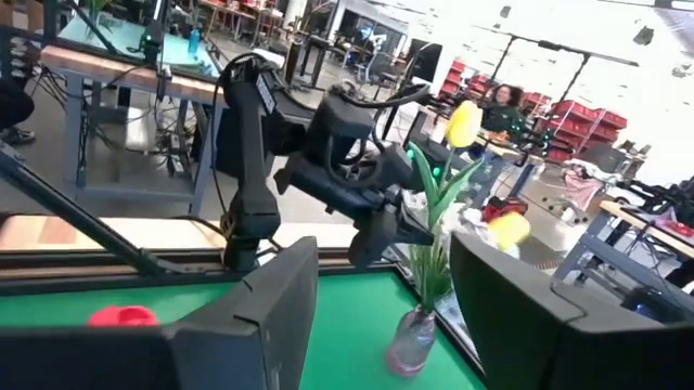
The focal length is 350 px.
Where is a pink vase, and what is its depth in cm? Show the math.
Pixel: (412, 346)
Edges: (396, 334), (431, 349)
Apparent size = sqrt((431 - 396)**2 + (349 - 334)**2) = 38 px
Real size ~ 5.8 cm
Distance = focal length * real size / apparent size = 350 * 5.8 / 38 = 53.4 cm
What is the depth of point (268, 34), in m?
5.137
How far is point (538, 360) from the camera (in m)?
0.065
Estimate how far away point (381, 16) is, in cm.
519.3
